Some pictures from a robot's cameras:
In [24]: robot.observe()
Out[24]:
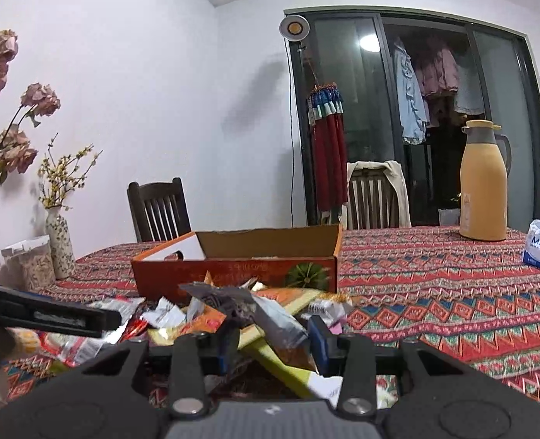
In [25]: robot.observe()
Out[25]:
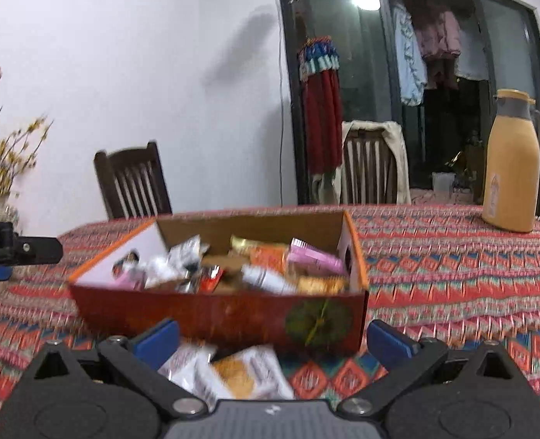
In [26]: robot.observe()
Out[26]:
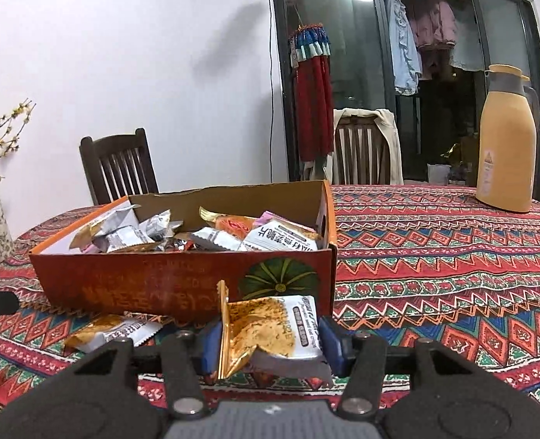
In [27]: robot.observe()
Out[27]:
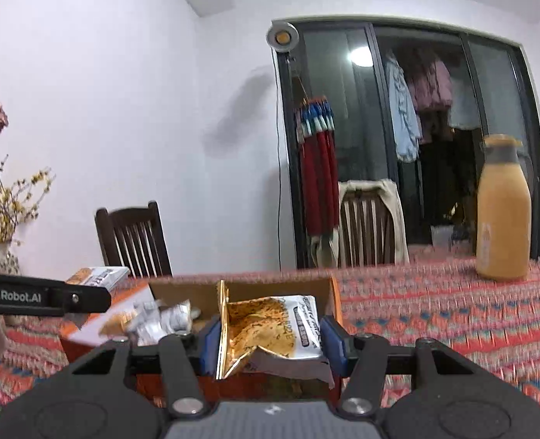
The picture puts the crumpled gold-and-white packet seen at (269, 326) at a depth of 0.4 feet.
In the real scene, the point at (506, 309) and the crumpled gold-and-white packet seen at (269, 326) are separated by 1.5 feet, point to point.
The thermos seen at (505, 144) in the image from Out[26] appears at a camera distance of 1.4 feet.
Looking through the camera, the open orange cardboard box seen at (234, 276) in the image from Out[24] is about 1.2 feet away.
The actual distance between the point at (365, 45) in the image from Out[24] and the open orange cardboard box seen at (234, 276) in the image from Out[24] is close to 7.7 feet.
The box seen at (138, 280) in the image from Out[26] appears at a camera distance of 0.7 feet.
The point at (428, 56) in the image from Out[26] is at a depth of 7.8 feet.
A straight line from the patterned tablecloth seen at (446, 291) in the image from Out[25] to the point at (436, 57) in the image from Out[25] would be 9.9 feet long.
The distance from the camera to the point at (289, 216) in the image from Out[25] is 1.4 feet.
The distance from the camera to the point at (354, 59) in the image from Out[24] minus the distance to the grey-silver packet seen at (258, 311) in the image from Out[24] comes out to 6.3 feet.
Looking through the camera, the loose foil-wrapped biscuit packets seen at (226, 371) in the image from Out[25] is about 0.7 feet away.
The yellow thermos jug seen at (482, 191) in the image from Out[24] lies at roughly 1.9 feet from the camera.
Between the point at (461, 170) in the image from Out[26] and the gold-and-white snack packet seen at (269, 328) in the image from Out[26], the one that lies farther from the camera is the point at (461, 170) in the image from Out[26].
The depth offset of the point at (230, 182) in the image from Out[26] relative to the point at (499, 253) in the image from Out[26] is 5.6 feet.
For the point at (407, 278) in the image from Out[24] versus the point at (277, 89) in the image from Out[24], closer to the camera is the point at (407, 278) in the image from Out[24].
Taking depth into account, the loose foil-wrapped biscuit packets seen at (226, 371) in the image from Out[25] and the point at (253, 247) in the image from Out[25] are 0.6 feet apart.
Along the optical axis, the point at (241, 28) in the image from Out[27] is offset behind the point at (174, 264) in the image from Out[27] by 1.4 feet.
